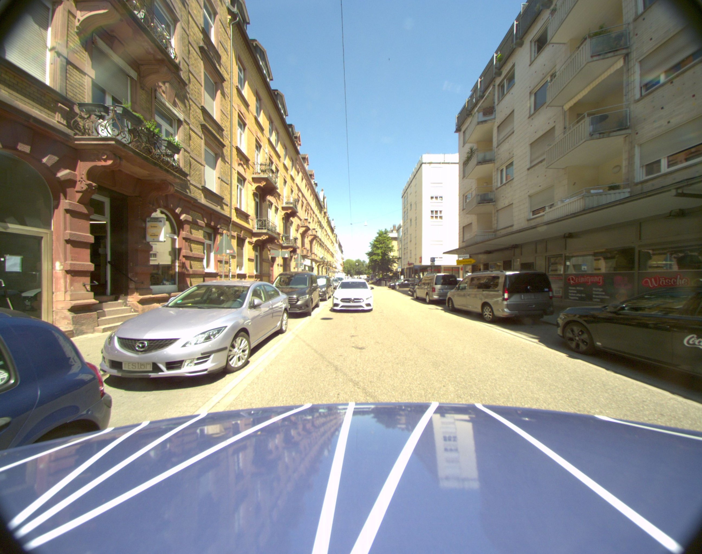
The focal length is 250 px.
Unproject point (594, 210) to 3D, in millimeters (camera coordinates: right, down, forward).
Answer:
(8413, -2398, 8576)

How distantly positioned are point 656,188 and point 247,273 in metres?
17.8

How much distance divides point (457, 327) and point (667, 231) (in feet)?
23.1

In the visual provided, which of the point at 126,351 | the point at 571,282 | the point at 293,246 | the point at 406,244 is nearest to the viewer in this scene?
the point at 126,351

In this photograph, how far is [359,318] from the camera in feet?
31.8

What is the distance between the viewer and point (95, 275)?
7109mm

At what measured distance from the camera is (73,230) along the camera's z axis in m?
5.73

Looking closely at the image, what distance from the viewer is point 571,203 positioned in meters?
9.56

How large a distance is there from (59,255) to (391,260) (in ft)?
173

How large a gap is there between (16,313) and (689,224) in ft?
56.8

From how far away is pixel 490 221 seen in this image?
18473mm

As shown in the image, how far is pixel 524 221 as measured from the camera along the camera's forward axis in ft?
44.3

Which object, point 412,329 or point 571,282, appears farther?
point 571,282

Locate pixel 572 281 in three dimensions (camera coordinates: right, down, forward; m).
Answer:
(9.82, 0.06, 11.01)

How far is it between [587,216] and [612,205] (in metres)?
1.22

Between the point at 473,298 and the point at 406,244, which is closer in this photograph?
the point at 473,298

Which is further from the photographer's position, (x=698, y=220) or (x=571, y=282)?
(x=571, y=282)

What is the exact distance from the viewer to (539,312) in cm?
751

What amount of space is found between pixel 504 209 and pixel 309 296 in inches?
539

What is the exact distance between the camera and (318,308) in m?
12.1

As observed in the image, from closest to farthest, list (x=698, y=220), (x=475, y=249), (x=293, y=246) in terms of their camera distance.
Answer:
1. (x=698, y=220)
2. (x=475, y=249)
3. (x=293, y=246)

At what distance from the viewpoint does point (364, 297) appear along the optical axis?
36.2 feet

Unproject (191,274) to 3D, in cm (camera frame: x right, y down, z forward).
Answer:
(-651, -21, 997)
